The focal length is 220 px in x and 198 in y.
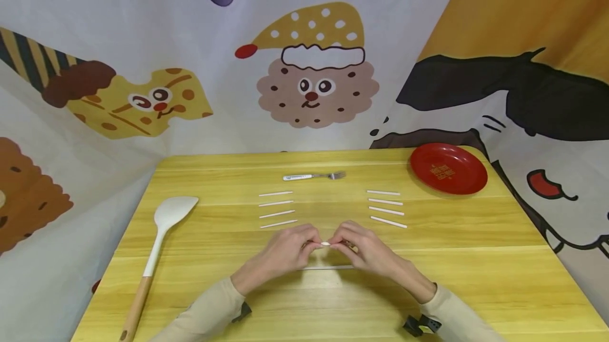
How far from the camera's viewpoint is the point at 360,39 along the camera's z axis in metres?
0.394

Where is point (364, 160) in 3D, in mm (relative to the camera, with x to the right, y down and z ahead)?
(191, -38, 690)

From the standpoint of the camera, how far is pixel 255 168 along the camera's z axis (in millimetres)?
665

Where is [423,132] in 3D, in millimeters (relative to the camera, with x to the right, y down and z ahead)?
(367, -130, 678)

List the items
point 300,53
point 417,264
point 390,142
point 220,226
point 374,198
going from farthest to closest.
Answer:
point 390,142
point 374,198
point 220,226
point 417,264
point 300,53

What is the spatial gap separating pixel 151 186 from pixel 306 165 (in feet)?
1.450

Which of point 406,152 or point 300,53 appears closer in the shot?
point 300,53

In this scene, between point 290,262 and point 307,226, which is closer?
point 290,262

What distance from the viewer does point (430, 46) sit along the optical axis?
17.10 inches

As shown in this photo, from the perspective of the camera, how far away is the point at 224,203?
1.918 feet

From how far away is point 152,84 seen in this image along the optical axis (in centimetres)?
43.8

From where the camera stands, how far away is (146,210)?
0.573 m

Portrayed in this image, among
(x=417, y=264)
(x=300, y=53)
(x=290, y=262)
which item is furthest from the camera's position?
(x=417, y=264)

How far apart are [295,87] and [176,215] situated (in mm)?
440

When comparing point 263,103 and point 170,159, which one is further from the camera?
point 170,159

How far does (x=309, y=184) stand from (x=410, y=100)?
345 millimetres

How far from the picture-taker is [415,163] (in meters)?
0.671

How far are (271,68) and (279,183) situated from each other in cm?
32.2

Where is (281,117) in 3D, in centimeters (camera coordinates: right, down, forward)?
(-5.5, -15.1, 56.7)

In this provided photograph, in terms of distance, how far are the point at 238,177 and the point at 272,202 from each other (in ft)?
0.454

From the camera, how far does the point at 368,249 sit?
375 mm

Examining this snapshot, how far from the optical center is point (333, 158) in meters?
0.693

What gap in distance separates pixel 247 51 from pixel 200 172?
412mm
